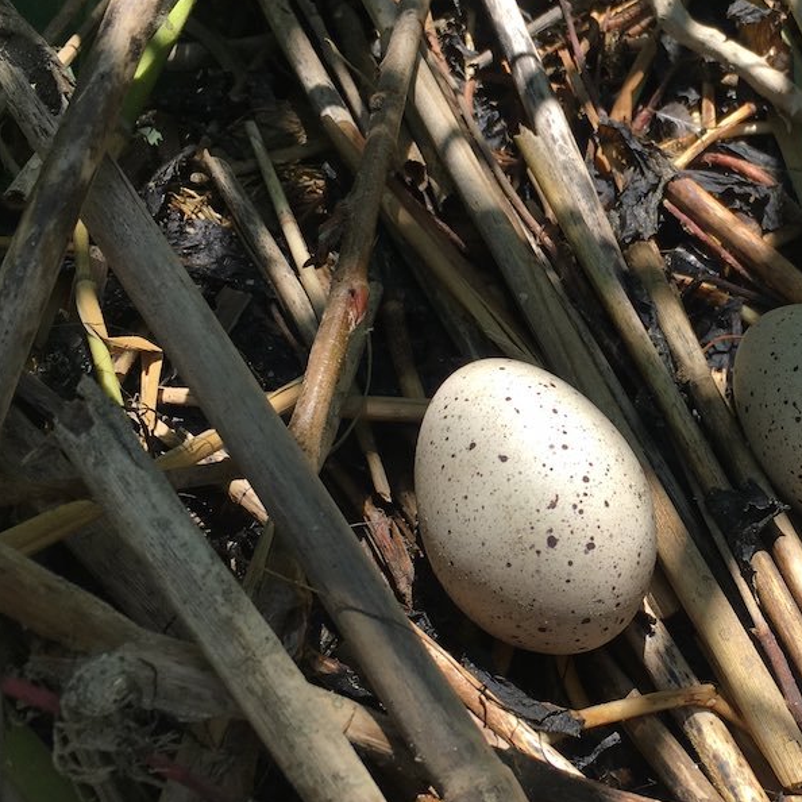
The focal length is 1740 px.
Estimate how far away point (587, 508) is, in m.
0.271
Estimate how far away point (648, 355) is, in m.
0.302
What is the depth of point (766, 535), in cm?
29.1
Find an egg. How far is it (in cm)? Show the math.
Pixel: (533, 508)
Opposite edges: (466, 365), (596, 644)
Apparent size = sqrt((596 - 466)^2 + (644 - 365)^2) = 308 px
True size: about 4.8 cm
Distance = focal length * true size / apparent size = 1740 * 4.8 / 308 = 27.1 cm
